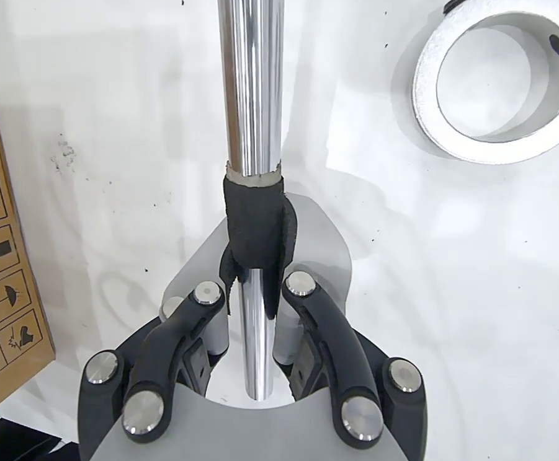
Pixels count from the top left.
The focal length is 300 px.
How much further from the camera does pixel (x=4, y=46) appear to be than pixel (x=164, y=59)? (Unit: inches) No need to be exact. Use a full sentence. The depth of pixel (x=4, y=46) exceeds that of pixel (x=164, y=59) by 1 in.
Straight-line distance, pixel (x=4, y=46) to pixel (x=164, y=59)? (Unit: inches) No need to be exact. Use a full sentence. The real-world distance between pixel (x=4, y=46) and pixel (x=164, y=59) is approximately 4 in.
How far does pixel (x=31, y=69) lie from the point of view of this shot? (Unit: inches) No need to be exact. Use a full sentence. Along the camera's viewing axis, pixel (x=31, y=69) is 6 in out.
